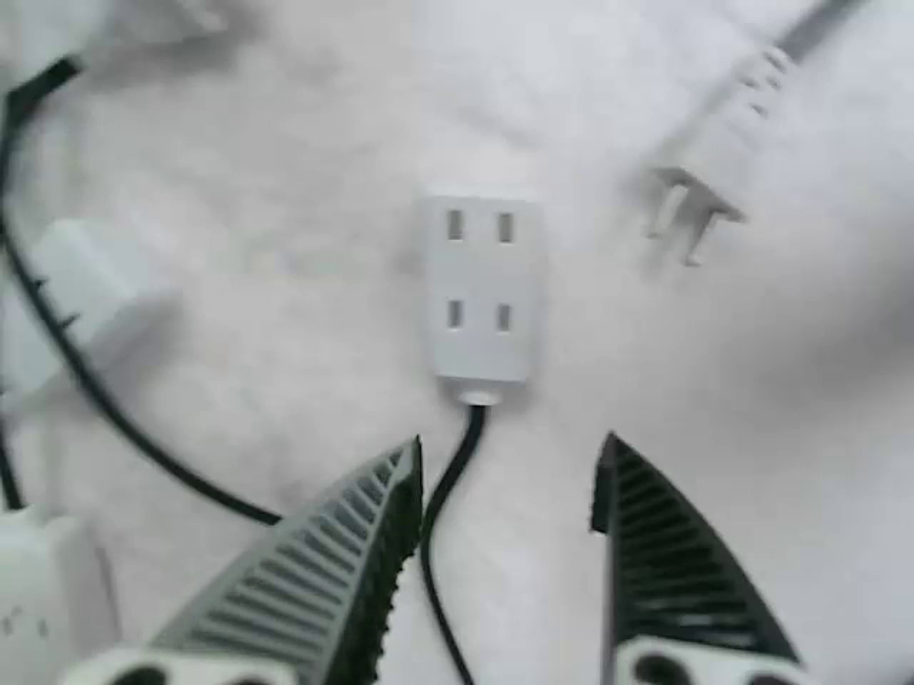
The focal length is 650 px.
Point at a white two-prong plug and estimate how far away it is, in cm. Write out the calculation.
Position in the image: (706, 167)
Edge pixels: (674, 137), (755, 163)
Size in pixels = sqrt((755 - 674)**2 + (163 - 137)**2) = 85 px
Physical size ~ 1.9 cm
Distance from the camera = focal length * physical size / size in pixels = 650 * 1.9 / 85 = 14.5 cm
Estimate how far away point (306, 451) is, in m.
0.178
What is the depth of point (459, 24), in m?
0.144
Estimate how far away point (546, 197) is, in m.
0.155
